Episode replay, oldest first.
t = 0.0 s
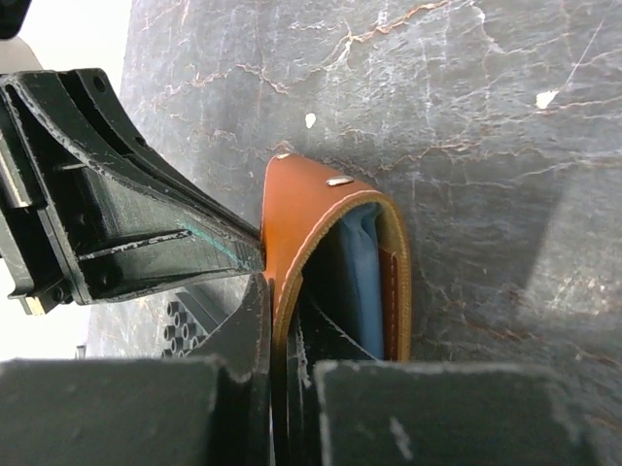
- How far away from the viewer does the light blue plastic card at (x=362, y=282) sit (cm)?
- 10.7 centimetres
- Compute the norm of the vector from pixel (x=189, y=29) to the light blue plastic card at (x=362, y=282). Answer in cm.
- 29.5 centimetres
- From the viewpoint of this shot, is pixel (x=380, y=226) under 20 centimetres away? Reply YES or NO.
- YES
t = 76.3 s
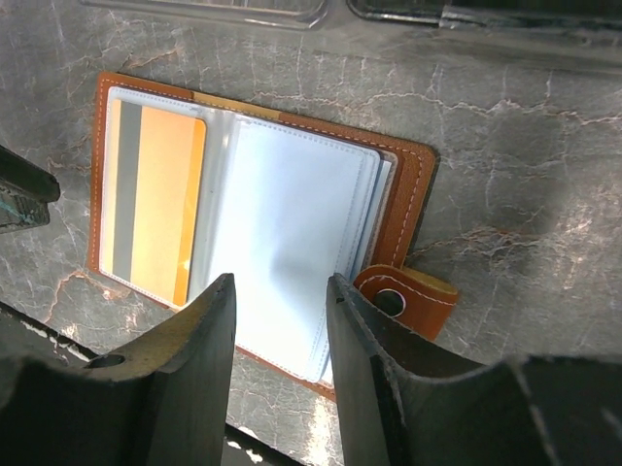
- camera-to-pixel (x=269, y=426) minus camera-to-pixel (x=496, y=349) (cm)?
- 5.2 centimetres
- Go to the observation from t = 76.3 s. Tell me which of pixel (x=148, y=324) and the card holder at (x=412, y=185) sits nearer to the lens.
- the card holder at (x=412, y=185)
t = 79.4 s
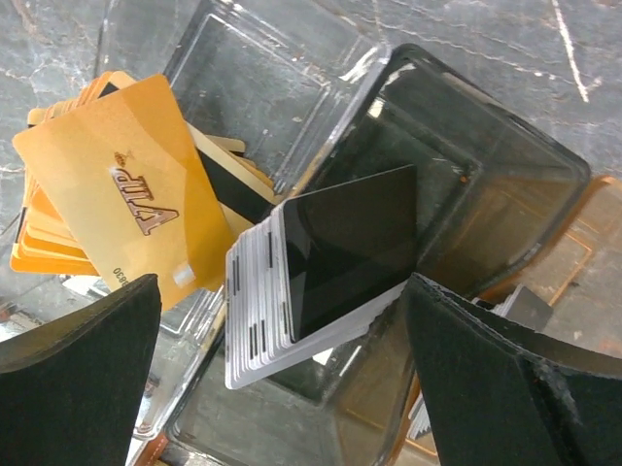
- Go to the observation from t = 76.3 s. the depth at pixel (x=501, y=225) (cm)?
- 13.5 centimetres
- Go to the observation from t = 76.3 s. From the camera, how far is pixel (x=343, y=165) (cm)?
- 14.9 centimetres
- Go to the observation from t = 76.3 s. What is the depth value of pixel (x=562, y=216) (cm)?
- 12.8 centimetres
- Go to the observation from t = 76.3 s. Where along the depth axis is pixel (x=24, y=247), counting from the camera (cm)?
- 26.0 centimetres
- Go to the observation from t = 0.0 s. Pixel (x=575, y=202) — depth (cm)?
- 9.7 centimetres
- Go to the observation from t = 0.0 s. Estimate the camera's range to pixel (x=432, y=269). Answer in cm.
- 12.7 centimetres
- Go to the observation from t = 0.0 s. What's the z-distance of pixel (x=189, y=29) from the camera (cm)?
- 32.1 centimetres
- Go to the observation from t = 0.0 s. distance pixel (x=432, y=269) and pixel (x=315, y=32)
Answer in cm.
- 11.7 centimetres
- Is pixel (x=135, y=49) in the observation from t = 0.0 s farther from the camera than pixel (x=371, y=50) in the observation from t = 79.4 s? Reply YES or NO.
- YES
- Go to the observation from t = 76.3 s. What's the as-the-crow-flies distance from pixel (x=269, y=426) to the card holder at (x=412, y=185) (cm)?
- 13.0 centimetres
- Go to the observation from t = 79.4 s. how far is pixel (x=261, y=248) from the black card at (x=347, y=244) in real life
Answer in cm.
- 3.6 centimetres
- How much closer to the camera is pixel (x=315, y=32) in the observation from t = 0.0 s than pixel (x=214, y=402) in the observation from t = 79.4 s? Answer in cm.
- 3.8 centimetres
